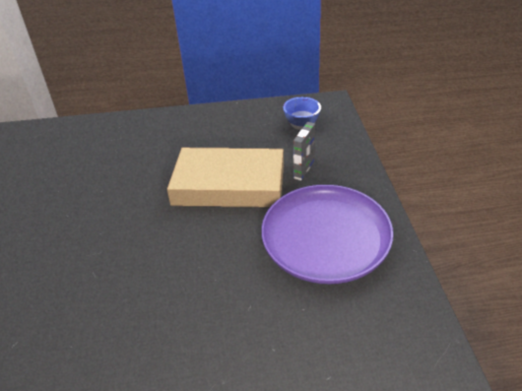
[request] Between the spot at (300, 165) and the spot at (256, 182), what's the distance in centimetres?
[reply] 11 cm
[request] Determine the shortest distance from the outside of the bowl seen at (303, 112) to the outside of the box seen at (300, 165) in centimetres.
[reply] 10 cm
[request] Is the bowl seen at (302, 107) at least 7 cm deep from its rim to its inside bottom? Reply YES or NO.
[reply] NO
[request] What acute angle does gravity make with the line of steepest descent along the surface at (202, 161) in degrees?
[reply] 90°
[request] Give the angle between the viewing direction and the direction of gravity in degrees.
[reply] 48°
